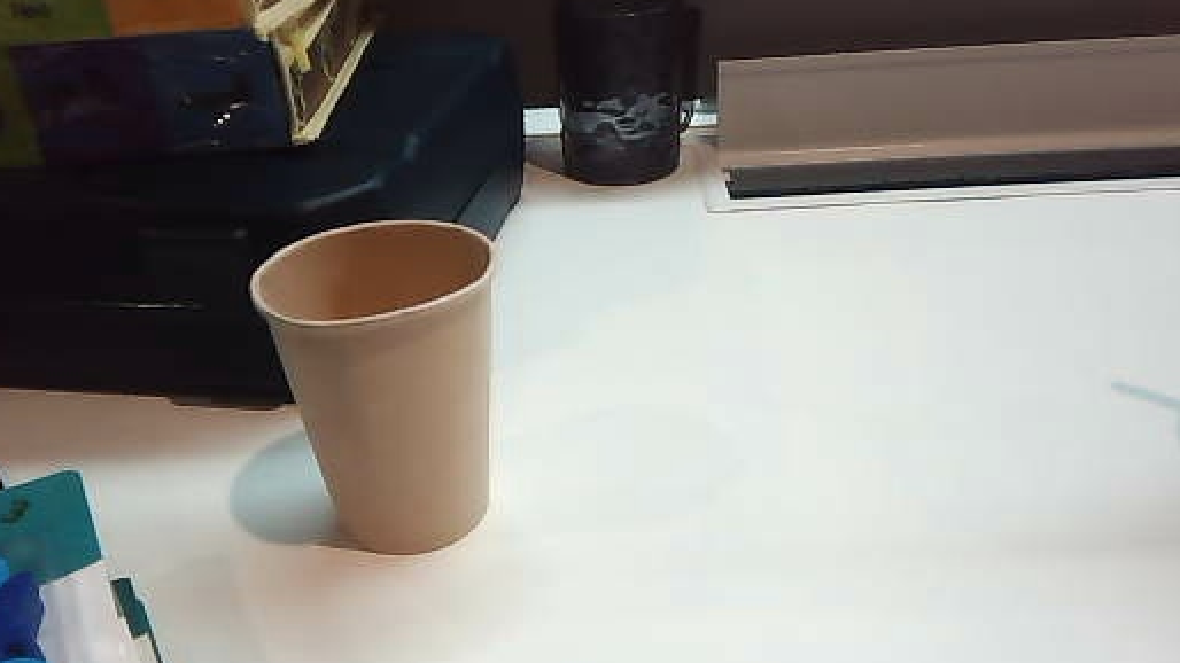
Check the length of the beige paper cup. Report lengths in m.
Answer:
0.109 metres
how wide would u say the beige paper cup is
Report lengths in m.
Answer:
0.062 metres
